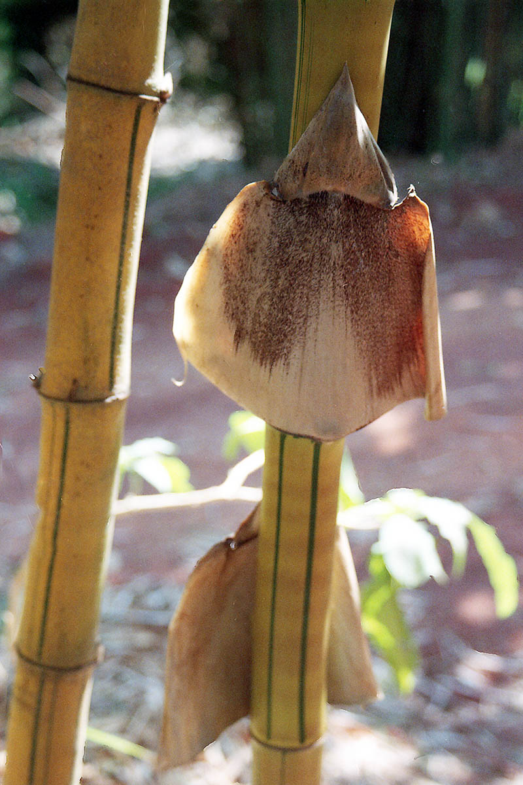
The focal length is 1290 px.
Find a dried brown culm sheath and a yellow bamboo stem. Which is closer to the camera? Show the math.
Dried brown culm sheath: at (318, 289), depth ≈ 100.9 cm
Yellow bamboo stem: at (291, 605), depth ≈ 115.9 cm
Comparison: 100.9 < 115.9
Closer: dried brown culm sheath
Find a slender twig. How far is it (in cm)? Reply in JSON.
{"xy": [201, 495], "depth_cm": 133.3}
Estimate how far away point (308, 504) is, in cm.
112.3
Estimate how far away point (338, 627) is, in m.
1.226
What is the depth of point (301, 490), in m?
1.116
